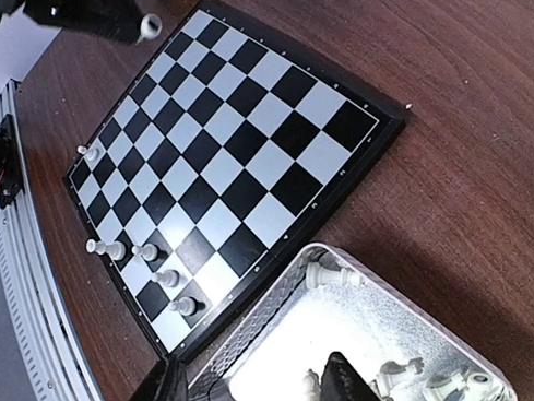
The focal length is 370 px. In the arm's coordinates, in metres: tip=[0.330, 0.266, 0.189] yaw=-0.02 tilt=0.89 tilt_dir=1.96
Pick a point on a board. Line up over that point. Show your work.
Board: pixel (241, 137)
Spot straight below the gripper: (362, 330)
Offset right in the picture ≈ -0.084 m
Offset up in the picture ≈ 0.161 m
Picture right, in the arm's axes = (cos(yaw), sin(yaw)) = (cos(-0.02), sin(-0.02)) = (1.000, -0.020)
Picture up, in the arm's axes = (-sin(yaw), cos(yaw)) = (0.020, 1.000)
Move = offset right × picture right + offset up × picture up = -0.084 × (1.000, -0.020) + 0.161 × (0.020, 1.000) = (-0.081, 0.163) m
Goal = tip + move = (0.330, 0.266) + (-0.081, 0.163) = (0.249, 0.429) m
Length of the move = √((-0.081)² + 0.163²) = 0.182 m
Already lined up (within 0.02 m)? 0.182 ≥ 0.02, so no
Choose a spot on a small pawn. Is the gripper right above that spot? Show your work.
Small pawn: pixel (186, 306)
Spot straight below the gripper: (362, 330)
Offset right in the picture ≈ -0.138 m
Offset up in the picture ≈ 0.022 m
Picture right, in the arm's axes = (cos(yaw), sin(yaw)) = (cos(-0.02), sin(-0.02)) = (1.000, -0.020)
Picture up, in the arm's axes = (-sin(yaw), cos(yaw)) = (0.020, 1.000)
Move = offset right × picture right + offset up × picture up = -0.138 × (1.000, -0.020) + 0.022 × (0.020, 1.000) = (-0.138, 0.025) m
Goal = tip + move = (0.330, 0.266) + (-0.138, 0.025) = (0.192, 0.291) m
Length of the move = √((-0.138)² + 0.025²) = 0.140 m
Lined up (within 0.02 m)? 0.140 ≥ 0.02, so no
